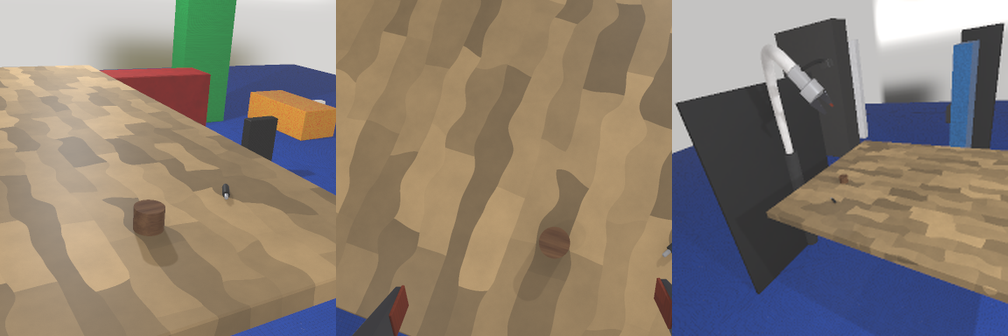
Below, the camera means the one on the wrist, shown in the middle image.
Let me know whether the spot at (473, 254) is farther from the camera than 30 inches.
No
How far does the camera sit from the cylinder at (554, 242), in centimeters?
42.9 centimeters
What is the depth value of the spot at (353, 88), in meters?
0.536 meters
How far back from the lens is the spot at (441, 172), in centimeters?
49.4 centimeters
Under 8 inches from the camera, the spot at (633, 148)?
No
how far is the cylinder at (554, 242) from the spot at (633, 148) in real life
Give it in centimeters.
16.8 centimeters
